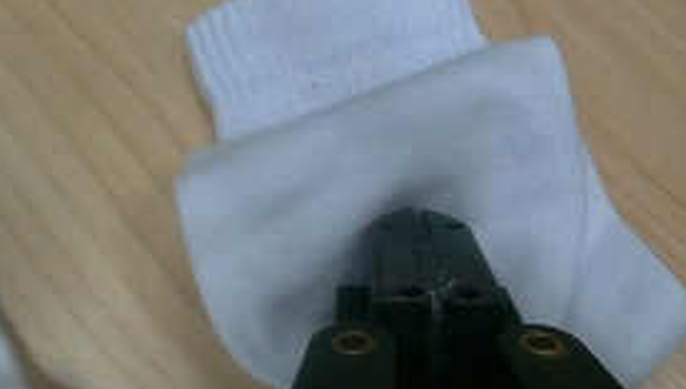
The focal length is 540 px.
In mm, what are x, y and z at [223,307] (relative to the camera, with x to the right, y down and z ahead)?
(-21, 21, 97)

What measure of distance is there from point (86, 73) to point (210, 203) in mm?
59

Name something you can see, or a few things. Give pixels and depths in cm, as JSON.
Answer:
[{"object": "ribbed cuff", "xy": [333, 41], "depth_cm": 11.9}]

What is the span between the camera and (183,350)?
0.109 m

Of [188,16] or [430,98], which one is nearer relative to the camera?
[430,98]

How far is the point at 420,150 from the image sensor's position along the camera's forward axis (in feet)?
0.369

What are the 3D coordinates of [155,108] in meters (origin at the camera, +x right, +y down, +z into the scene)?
(-0.043, -0.020, 0.129)

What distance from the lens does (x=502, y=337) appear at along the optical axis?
74 mm

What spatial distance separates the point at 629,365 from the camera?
0.106 m

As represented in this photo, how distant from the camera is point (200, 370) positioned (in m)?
0.107

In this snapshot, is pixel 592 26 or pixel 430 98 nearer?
pixel 430 98

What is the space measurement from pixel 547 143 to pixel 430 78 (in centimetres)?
3.0

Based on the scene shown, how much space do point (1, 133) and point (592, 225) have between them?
131 mm

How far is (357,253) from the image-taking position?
104 mm

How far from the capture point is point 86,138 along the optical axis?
0.124 meters

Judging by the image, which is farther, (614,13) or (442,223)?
(614,13)

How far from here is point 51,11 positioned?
13.6 cm

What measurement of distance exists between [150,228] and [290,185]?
3.7 cm
